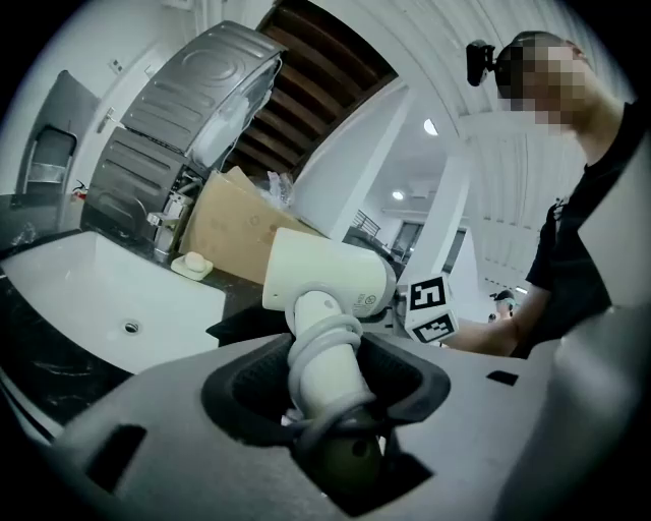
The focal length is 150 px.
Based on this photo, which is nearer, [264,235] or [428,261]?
[264,235]

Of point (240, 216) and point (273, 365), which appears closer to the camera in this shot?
point (273, 365)

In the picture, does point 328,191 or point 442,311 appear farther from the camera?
point 328,191

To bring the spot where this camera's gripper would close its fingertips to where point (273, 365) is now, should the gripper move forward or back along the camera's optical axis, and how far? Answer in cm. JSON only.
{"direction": "back", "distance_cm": 3.0}

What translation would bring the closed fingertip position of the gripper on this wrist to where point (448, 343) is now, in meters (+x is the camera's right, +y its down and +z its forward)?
(0.209, 0.098, 0.100)

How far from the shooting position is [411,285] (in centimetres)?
22.1

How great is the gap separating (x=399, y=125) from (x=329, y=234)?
100.6 centimetres

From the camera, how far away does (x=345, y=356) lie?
8.7 cm

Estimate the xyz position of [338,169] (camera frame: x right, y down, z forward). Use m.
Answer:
(0.097, -0.729, 1.144)

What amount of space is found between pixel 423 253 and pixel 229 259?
1396 mm

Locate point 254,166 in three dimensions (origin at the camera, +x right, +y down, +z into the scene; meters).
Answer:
(-1.092, -1.412, 2.011)

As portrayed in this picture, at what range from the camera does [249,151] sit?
5.796 feet

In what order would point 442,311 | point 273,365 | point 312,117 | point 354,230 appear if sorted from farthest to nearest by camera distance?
point 312,117
point 354,230
point 442,311
point 273,365

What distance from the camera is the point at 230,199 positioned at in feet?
1.299

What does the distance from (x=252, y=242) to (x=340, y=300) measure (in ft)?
1.430

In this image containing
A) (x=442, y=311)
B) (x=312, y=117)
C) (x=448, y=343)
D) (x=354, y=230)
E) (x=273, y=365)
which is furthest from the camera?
(x=312, y=117)

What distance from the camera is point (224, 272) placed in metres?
0.455

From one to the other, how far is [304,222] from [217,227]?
0.919 feet

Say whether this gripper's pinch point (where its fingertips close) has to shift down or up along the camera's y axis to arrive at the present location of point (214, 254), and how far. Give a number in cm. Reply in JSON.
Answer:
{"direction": "up", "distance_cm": 6.5}

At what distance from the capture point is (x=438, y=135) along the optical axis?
3.629 feet

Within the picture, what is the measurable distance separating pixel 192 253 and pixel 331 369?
50.4 centimetres

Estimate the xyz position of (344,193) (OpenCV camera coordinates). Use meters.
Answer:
(0.112, -0.401, 0.902)

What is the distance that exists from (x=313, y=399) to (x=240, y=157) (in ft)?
8.997

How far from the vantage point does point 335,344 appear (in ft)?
0.298

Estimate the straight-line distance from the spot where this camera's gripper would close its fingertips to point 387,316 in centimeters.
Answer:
16.2

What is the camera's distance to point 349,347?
0.094m

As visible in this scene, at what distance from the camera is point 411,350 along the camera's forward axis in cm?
7.5
